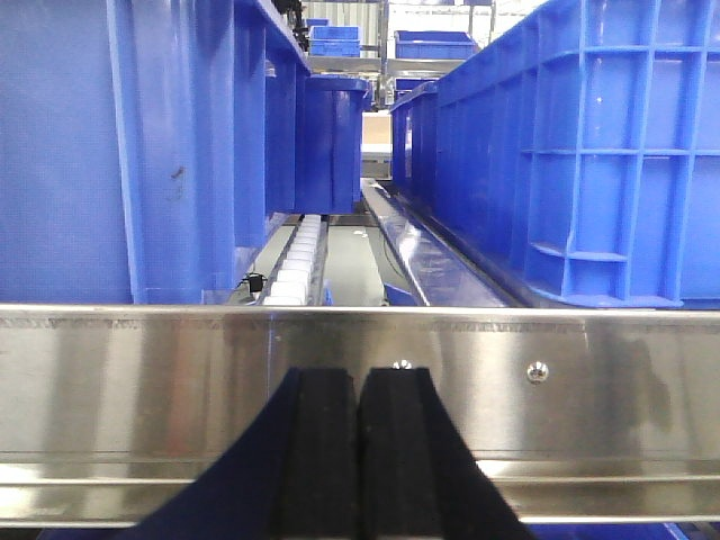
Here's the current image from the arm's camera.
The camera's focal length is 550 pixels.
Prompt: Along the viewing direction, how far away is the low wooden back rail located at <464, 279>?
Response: I don't see the low wooden back rail anywhere in the frame.

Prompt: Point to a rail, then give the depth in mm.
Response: <563, 384>, 241 mm

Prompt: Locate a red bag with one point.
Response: I'd need a view that shows the red bag, and this one doesn't.

